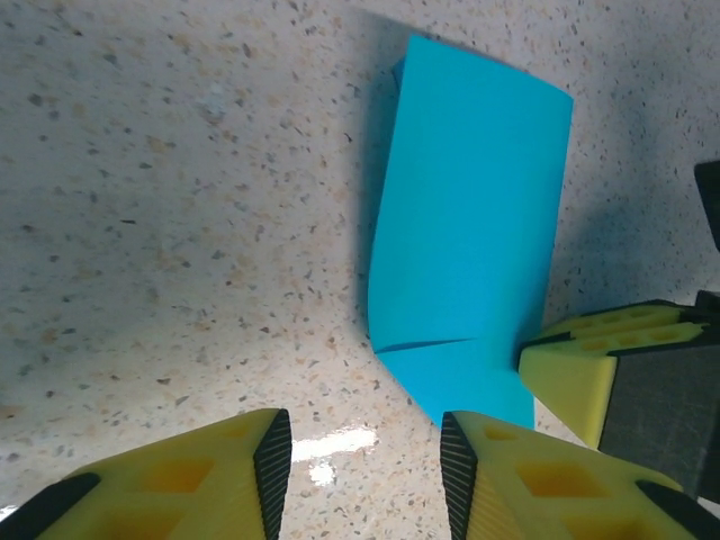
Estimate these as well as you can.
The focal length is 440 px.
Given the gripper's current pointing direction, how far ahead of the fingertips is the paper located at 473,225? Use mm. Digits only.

91

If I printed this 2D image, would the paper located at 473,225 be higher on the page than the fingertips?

yes

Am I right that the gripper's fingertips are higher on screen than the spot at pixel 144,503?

yes

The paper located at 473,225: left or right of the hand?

right

